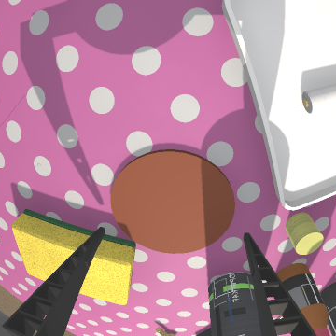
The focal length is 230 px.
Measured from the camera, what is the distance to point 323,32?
99mm

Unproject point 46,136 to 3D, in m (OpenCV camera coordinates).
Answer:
(-0.092, -0.024, 0.152)

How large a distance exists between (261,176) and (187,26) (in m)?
0.11

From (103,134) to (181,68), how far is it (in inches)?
2.61

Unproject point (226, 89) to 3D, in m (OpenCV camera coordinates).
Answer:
(0.035, -0.047, 0.128)

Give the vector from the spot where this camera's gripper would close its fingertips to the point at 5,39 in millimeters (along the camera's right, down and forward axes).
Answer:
(-129, -143, -38)

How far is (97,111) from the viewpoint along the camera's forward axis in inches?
5.57

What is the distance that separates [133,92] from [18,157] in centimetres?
11.6

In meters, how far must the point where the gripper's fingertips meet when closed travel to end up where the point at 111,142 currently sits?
0.08

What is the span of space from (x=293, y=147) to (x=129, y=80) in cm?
11.7

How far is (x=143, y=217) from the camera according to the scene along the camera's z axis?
0.17m

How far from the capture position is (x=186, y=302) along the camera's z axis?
0.749ft

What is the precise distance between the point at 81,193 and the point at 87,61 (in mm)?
99

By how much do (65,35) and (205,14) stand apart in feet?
0.29

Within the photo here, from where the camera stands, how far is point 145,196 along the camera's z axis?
0.16 meters

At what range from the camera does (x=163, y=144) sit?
14.8 centimetres

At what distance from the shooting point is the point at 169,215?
168 mm

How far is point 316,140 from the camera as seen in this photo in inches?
5.16

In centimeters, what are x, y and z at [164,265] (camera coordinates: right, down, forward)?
(-0.5, 9.2, 20.0)

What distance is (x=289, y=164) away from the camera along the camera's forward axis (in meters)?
0.14
